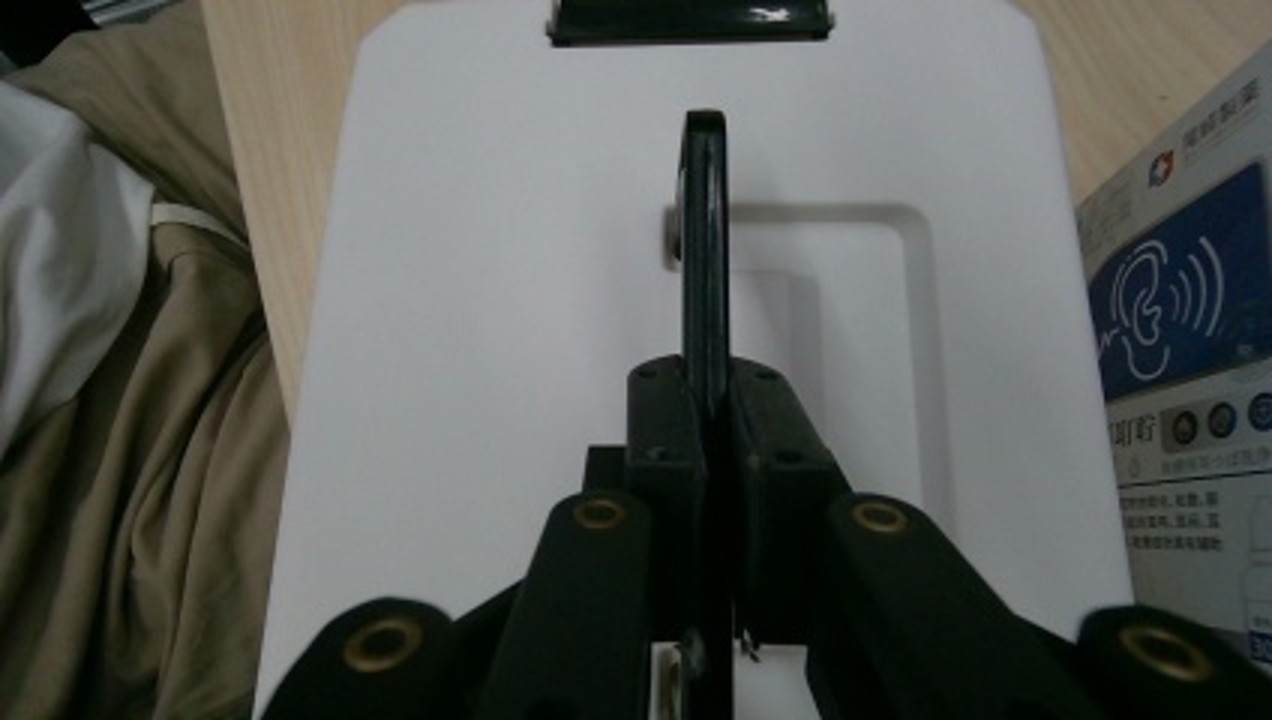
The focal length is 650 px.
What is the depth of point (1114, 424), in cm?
17.6
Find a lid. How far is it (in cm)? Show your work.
Pixel: (496, 301)
Endpoints: (308, 356), (1082, 290)
Span in the image = √((1082 − 308)² + (356 − 290)²) = 777 px
Actual span ≈ 16.7 cm
Depth = focal length × actual span ÷ span in the image = 650 × 16.7 ÷ 777 = 14.0 cm
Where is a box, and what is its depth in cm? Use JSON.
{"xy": [1186, 343], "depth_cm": 15.1}
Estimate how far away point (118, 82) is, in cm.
35.3
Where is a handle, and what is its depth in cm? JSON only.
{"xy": [706, 226], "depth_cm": 9.8}
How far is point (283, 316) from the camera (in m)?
0.23
